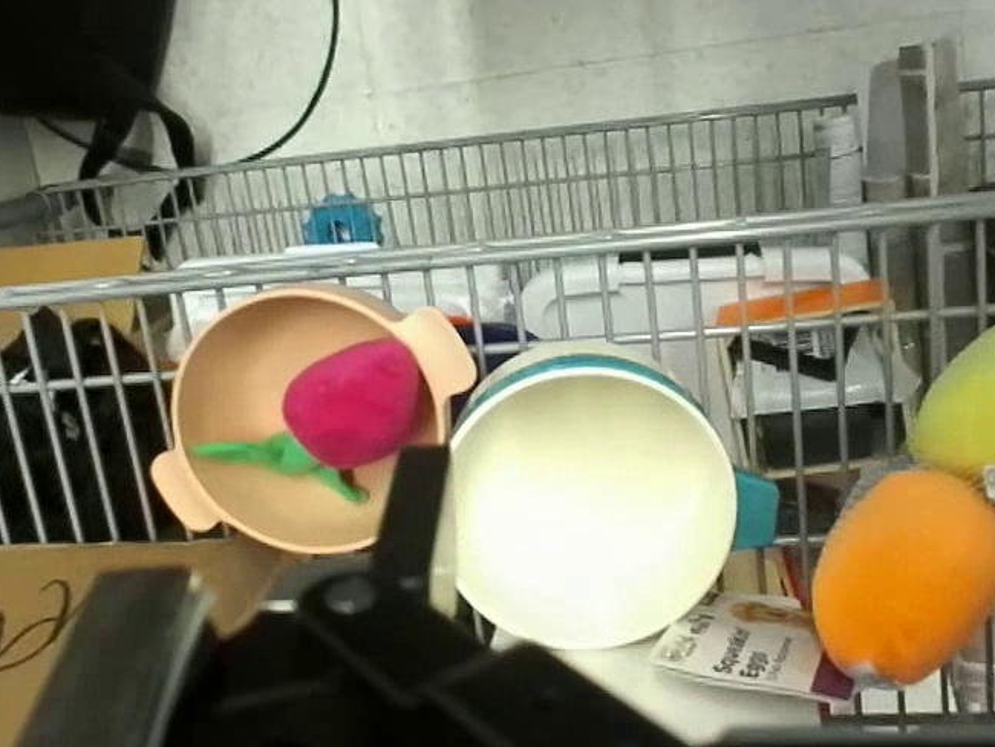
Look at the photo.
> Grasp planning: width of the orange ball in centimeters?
Somewhere near 8.1 cm.
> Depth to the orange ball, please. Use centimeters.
I'd estimate 39.7 cm.
